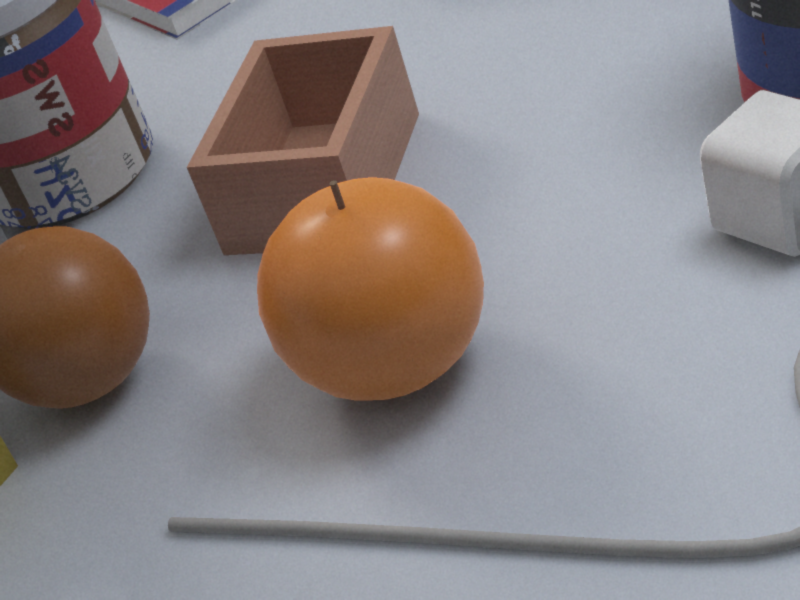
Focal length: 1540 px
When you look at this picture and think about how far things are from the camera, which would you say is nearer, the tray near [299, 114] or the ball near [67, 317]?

The ball

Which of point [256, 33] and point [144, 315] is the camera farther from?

Point [256, 33]

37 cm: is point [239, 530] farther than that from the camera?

Yes

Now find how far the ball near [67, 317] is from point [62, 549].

Roughly 8.0 cm

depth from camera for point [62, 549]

Roughly 52.1 cm

